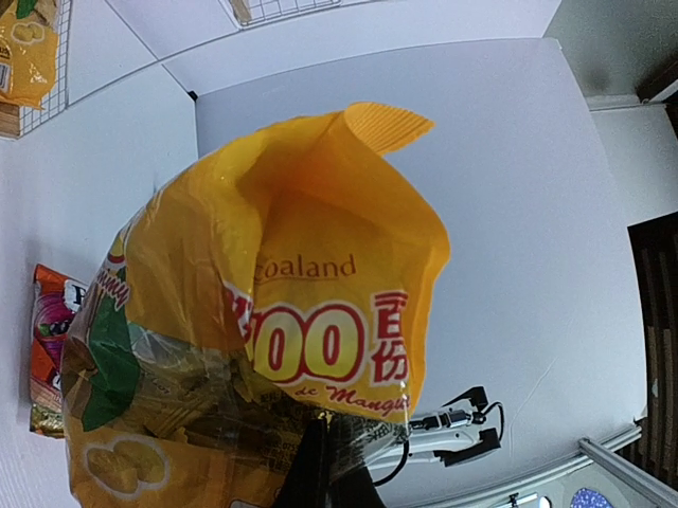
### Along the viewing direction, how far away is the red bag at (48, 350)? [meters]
0.233m.

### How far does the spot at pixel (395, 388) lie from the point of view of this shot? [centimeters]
8.0cm.

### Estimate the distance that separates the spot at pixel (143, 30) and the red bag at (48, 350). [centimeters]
58.3cm.

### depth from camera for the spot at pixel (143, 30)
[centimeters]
52.6cm.

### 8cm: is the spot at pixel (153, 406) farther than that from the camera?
Yep.

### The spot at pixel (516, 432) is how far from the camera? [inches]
25.5in.

